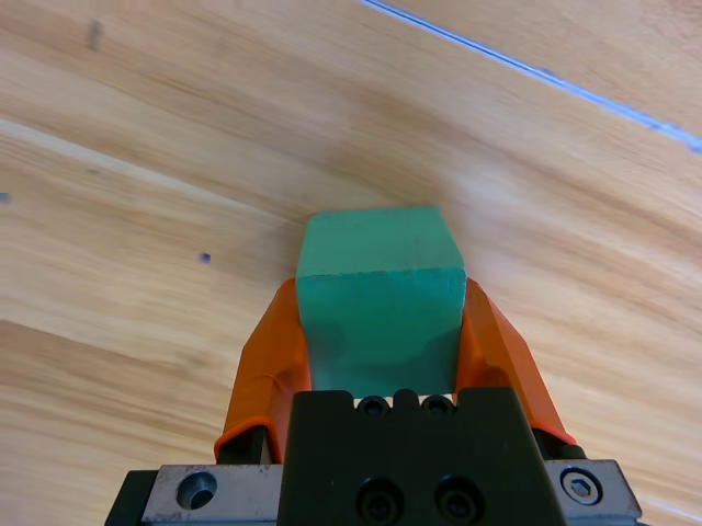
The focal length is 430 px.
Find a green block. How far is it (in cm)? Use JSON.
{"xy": [381, 273], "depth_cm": 10.5}
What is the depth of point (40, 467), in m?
0.201
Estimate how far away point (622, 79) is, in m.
0.117
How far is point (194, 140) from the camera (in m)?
0.128
